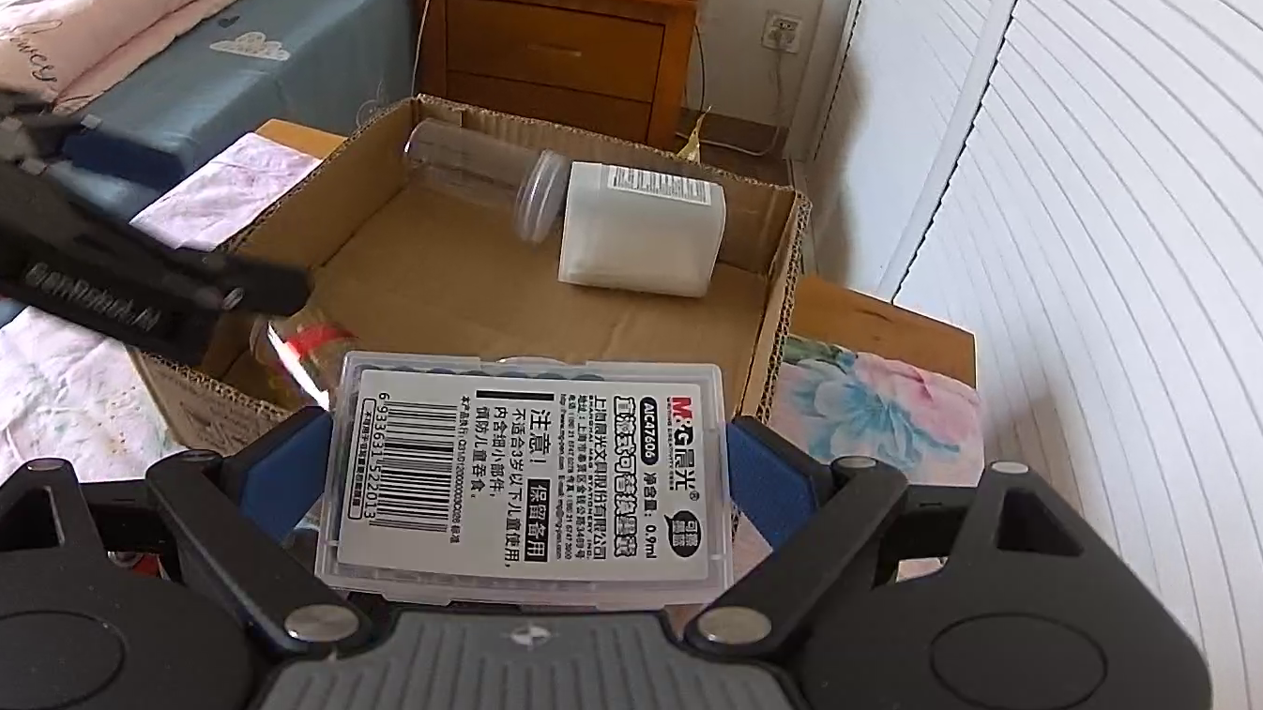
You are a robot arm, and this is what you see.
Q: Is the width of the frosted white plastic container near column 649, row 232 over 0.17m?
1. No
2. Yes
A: 1. No
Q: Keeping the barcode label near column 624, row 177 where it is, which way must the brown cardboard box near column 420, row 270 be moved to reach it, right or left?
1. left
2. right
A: 2. right
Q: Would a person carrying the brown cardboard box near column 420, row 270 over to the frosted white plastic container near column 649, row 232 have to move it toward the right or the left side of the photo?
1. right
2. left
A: 1. right
